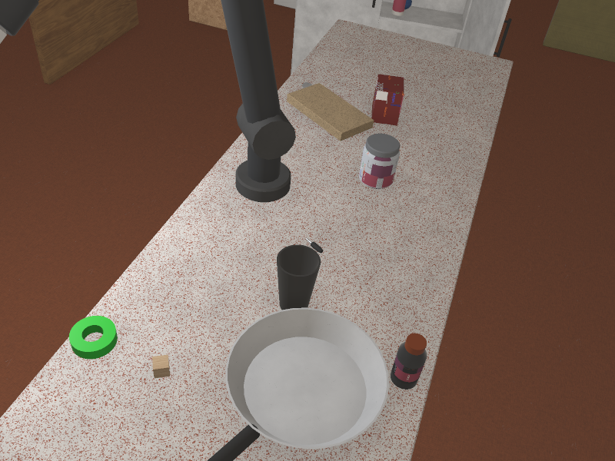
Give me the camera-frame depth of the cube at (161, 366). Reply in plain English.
Estimated at 889 mm.

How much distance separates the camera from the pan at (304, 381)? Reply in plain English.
Somewhere near 913 mm.

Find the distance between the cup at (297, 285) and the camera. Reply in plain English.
Roughly 945 mm.

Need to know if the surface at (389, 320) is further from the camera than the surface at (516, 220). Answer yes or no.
No.

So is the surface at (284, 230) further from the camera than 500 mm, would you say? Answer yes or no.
Yes.

